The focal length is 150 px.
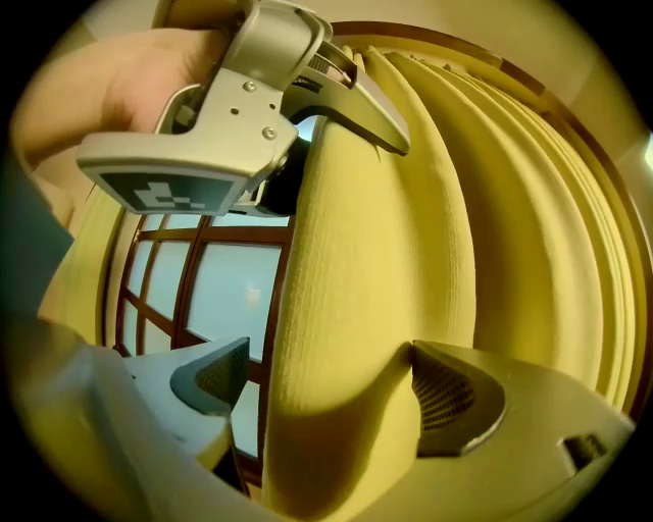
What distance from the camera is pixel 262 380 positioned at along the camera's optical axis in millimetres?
225

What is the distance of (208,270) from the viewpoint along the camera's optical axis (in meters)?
0.309

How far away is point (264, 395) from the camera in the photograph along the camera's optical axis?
21.6 cm

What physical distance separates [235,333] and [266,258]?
0.538 feet

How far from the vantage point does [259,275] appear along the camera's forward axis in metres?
0.286

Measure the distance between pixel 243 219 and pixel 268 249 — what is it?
0.114 meters

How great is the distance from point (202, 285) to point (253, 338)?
0.608 feet

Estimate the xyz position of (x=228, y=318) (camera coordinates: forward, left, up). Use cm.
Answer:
(27.1, 20.4, -11.7)

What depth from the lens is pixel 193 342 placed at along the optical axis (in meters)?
0.265

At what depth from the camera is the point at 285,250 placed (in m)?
0.286

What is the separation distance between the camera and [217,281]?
0.974ft

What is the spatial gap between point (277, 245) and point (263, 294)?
0.098 metres

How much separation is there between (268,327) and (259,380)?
105mm

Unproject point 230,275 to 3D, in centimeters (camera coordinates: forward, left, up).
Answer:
(29.6, 21.0, -3.1)

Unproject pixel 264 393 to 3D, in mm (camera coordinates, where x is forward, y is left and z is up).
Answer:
(217, 116, -240)

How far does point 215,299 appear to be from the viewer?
0.286 meters

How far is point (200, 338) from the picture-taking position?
0.266 metres

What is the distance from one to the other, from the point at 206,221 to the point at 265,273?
0.841 ft
